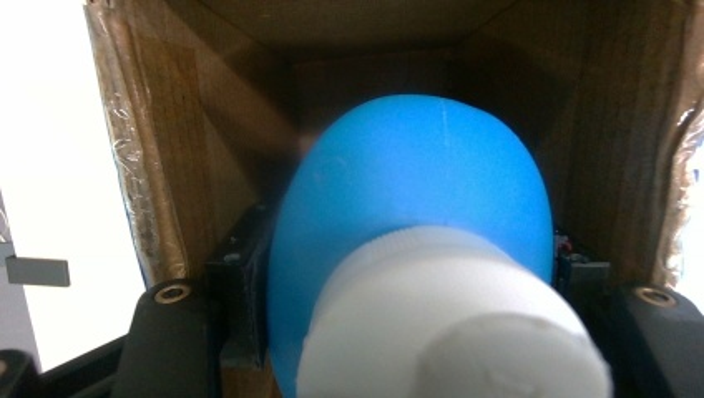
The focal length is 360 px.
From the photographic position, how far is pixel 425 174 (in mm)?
68

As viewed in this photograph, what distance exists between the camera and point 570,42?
8.3 cm

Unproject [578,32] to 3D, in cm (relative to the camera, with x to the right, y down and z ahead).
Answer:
(5.7, -4.1, 8.9)

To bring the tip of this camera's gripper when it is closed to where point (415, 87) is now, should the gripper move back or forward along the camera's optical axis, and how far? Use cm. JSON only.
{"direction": "forward", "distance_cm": 10.0}

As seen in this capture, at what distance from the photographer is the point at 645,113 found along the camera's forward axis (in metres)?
0.069

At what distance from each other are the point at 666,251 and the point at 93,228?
29.4 cm

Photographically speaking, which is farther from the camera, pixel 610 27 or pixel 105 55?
pixel 610 27

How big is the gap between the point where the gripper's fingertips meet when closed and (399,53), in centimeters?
13.3

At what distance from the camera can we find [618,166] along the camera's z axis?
67 mm

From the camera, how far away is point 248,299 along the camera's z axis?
0.233 feet

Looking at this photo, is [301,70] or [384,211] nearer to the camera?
[384,211]

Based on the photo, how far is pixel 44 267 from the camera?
252 mm

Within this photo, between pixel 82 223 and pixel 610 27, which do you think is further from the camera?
pixel 82 223

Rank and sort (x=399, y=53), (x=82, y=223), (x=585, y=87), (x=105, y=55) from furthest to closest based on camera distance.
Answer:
(x=82, y=223)
(x=399, y=53)
(x=585, y=87)
(x=105, y=55)

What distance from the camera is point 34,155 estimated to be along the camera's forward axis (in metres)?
0.235

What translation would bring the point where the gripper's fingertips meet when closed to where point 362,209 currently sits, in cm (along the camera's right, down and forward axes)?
(-0.8, -0.5, -4.4)

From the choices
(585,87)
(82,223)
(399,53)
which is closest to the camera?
(585,87)

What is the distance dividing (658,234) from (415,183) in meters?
0.042

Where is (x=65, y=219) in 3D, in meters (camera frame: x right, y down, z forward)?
(-0.195, 0.014, 0.244)

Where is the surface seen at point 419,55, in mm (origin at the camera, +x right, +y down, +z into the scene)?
(40, -83, 208)

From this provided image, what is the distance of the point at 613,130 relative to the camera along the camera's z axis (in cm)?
7.1

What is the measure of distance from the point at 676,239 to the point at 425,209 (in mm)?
41

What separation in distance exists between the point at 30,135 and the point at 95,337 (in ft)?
0.488

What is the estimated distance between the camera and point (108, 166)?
23.3 centimetres

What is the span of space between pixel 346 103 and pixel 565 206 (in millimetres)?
153

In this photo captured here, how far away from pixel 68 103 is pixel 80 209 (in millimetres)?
70

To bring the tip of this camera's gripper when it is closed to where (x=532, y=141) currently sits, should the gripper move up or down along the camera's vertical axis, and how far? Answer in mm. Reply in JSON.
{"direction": "up", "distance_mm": 23}
